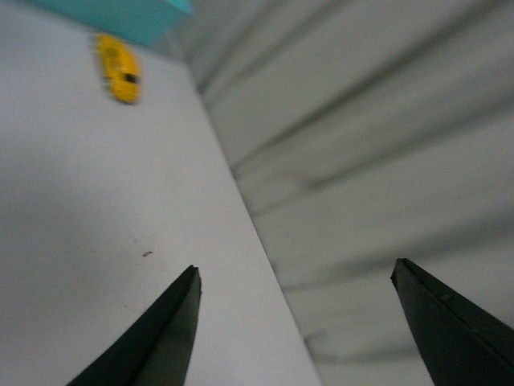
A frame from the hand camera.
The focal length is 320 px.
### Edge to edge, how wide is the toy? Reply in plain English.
The breadth of the toy is about 46 mm.

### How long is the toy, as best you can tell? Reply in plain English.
The true length of the toy, not its pixel size, is 89 mm.

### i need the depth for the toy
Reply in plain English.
From the viewpoint of this photo, the toy is 396 mm away.

